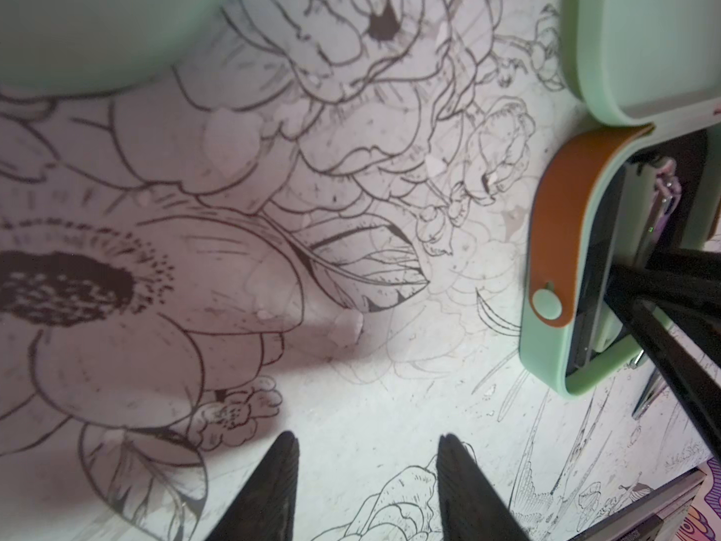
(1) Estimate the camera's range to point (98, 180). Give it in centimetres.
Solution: approximately 6.5cm
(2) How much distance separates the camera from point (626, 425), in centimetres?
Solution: approximately 26.7cm
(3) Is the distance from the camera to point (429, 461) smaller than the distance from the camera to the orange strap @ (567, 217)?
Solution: no
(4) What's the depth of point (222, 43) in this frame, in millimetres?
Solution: approximately 66mm
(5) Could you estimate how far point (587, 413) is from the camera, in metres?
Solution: approximately 0.218m
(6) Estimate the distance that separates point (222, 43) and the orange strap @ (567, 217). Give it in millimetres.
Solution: approximately 111mm
